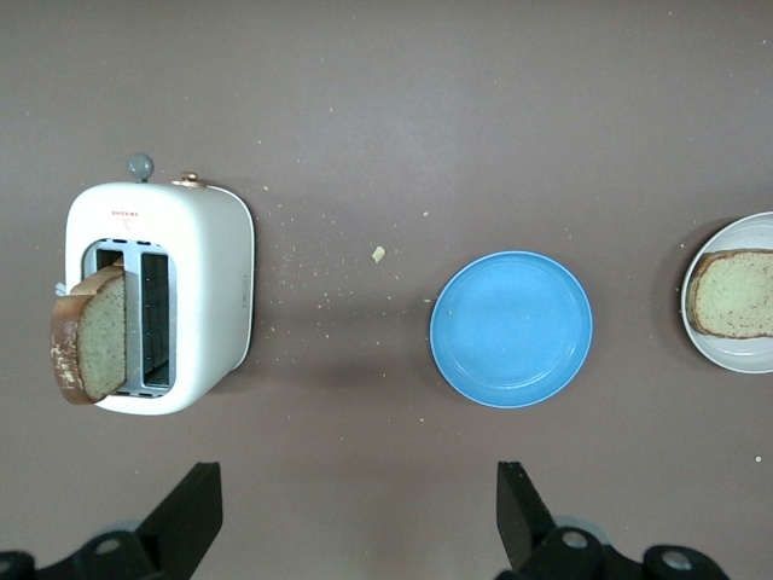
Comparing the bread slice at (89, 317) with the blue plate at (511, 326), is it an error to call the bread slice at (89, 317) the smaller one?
no
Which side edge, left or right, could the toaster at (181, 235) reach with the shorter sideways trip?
left
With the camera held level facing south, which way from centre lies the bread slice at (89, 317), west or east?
east
